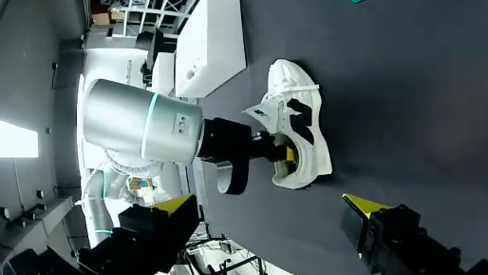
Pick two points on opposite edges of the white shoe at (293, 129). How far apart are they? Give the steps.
Physical size ~ 26.3 cm
Opposite edges: (269, 71), (315, 179)
Size in pixels = sqrt((315 - 269)**2 + (179 - 71)**2) = 117 px
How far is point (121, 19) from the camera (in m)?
3.35
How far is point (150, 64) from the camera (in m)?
3.08
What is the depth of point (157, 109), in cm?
23.5
